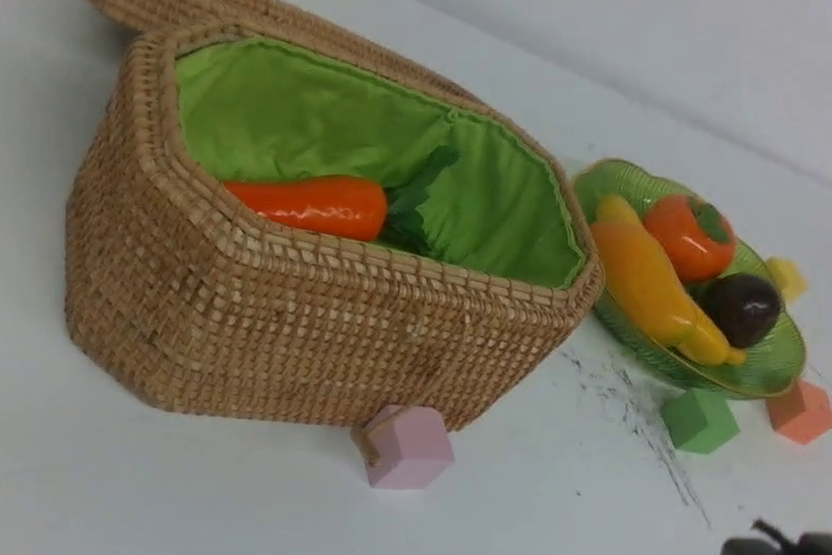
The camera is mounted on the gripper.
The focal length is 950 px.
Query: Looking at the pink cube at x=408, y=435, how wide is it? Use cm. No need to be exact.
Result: About 5 centimeters, judging by the image.
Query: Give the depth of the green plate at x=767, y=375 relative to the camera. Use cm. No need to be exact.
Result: About 79 centimeters from the camera.
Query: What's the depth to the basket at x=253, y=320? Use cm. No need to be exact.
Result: 44 centimeters.
